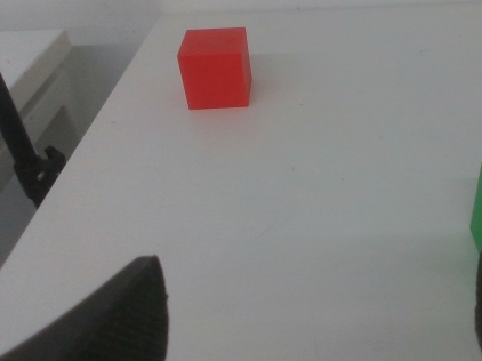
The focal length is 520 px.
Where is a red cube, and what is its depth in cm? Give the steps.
Position in the image: (213, 56)
Opposite edges: (212, 28), (216, 107)
Span in the image = √((216 - 212)² + (107 - 28)²) = 79 px
Physical span ≈ 6.7 cm
Depth = focal length × physical span / span in the image = 520 × 6.7 / 79 = 44.1 cm
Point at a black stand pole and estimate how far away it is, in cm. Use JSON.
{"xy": [38, 170], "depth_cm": 44.3}
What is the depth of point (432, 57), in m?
0.496
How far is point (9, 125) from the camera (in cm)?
42.0
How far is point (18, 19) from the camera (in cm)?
61.5
